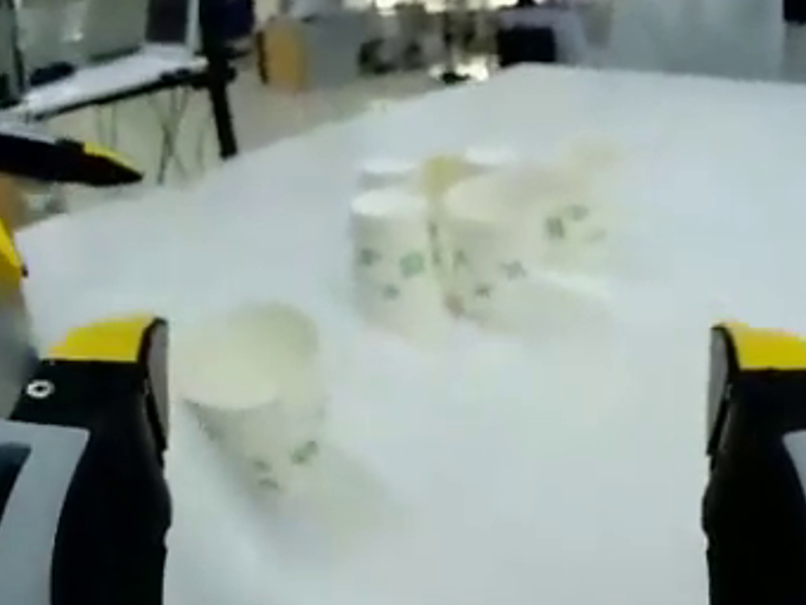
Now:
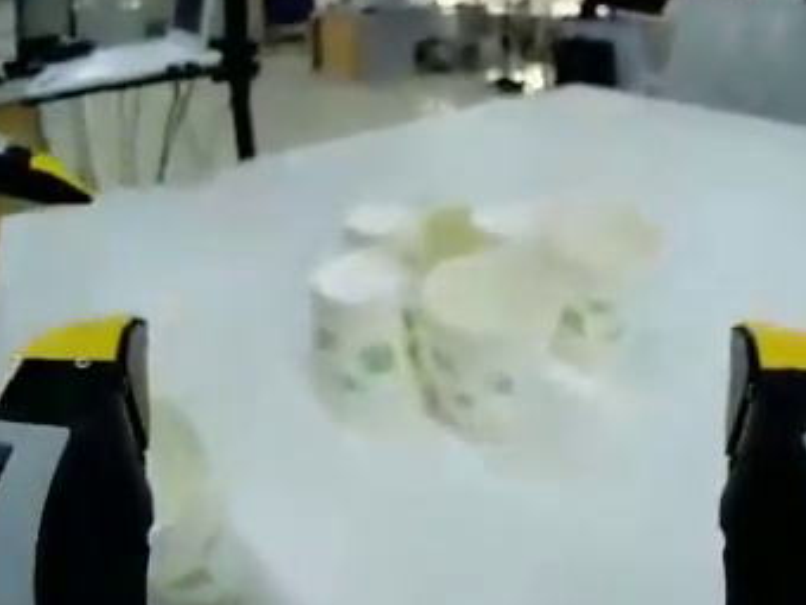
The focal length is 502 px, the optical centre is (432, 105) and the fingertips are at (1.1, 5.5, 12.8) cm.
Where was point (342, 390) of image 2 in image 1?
[383, 298]
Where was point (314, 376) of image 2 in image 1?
[354, 297]
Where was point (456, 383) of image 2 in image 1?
[474, 277]
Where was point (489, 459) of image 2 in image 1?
[505, 345]
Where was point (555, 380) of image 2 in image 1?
[551, 279]
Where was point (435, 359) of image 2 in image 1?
[455, 259]
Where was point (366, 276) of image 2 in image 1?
[393, 200]
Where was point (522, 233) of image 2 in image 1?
[510, 161]
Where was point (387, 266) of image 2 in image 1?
[407, 193]
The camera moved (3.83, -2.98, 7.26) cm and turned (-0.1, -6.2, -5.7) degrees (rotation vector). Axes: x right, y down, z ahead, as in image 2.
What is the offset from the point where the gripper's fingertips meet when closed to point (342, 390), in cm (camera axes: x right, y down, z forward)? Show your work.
In image 1: (383, 298)
Lens distortion: too large to triangulate
Estimated depth ≈ 24.1 cm
Right of the camera ≈ -5.0 cm
Down from the camera ≈ 15.7 cm
From the fingertips = (right, down, depth) − fingertips = (-5.0, 15.7, 24.1) − (1.1, 5.5, 12.8) = (-6.1, 10.2, 11.3) cm
If I closed now, would that point be between the fingertips? no
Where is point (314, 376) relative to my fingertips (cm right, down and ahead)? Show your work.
In image 1: (354, 297)
Lens distortion: too large to triangulate
Estimated depth ≈ 27.3 cm
Right of the camera ≈ -7.4 cm
Down from the camera ≈ 16.8 cm
From the fingertips = (right, down, depth) − fingertips = (-7.4, 16.8, 27.3) − (1.1, 5.5, 12.8) = (-8.5, 11.3, 14.5) cm
If I closed now, would that point be between the fingertips? no
